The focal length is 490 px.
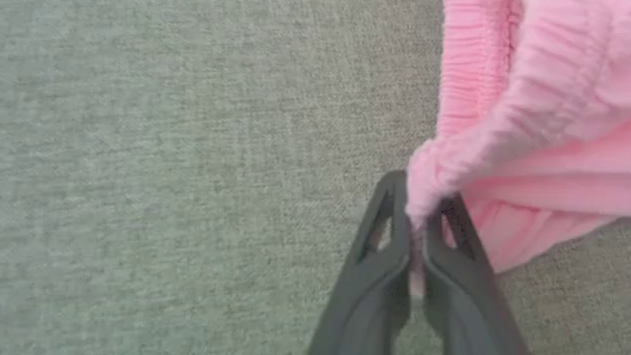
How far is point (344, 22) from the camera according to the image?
0.150 meters

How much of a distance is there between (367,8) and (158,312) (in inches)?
3.92

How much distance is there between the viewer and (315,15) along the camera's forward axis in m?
0.151

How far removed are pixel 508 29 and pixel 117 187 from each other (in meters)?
0.104

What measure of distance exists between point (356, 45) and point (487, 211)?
0.205 ft

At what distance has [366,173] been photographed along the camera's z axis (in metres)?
0.128

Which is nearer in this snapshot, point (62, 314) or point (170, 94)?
point (62, 314)

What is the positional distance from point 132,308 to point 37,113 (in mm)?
56

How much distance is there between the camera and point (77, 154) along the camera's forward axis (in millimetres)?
133

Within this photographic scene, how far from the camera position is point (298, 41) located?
14.7 centimetres

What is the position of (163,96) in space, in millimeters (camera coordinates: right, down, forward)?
(-39, -21, 140)

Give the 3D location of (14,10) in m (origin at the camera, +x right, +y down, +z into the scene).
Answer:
(-0.084, -0.048, 0.156)

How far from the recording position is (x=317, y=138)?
13.3 centimetres

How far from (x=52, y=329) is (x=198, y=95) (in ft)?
0.197

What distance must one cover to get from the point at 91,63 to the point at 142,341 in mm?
74

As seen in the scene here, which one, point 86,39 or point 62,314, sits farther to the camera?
point 86,39

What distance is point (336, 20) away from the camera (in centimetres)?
15.1

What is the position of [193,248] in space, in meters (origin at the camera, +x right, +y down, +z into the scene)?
(-0.026, 0.015, 0.123)

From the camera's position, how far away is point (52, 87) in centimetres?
14.2

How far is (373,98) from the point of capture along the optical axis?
0.137 m

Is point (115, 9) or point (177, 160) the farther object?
point (115, 9)
